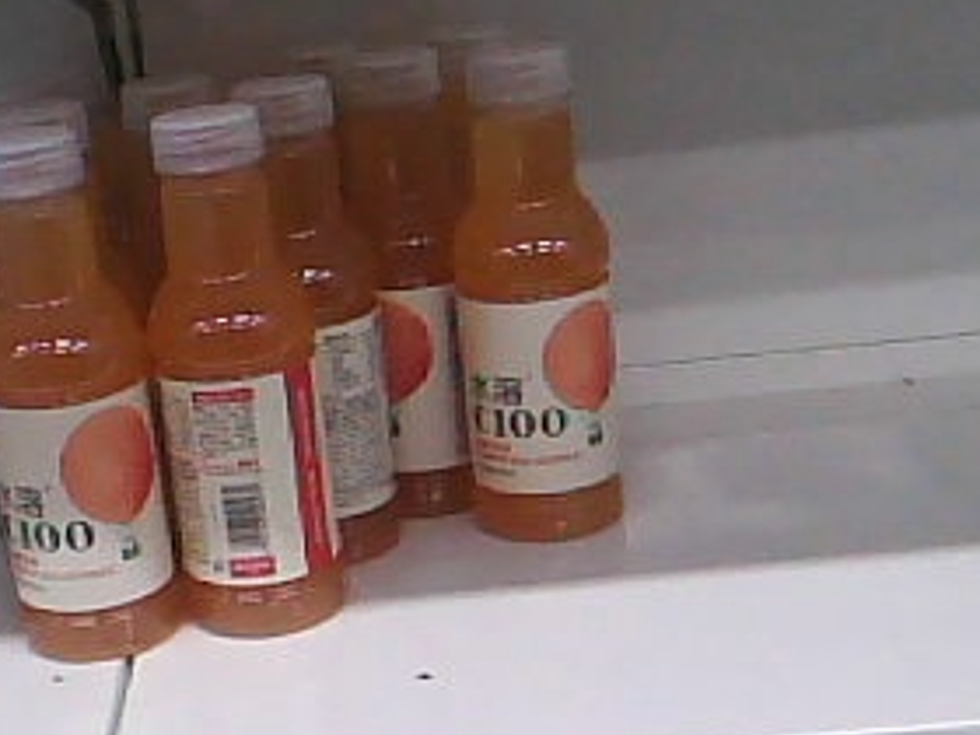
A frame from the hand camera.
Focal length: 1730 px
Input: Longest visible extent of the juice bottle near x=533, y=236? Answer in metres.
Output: About 0.198m.
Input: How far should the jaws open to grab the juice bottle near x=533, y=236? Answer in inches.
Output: About 2.3in.
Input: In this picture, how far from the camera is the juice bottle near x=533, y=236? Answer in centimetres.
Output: About 68.4cm.
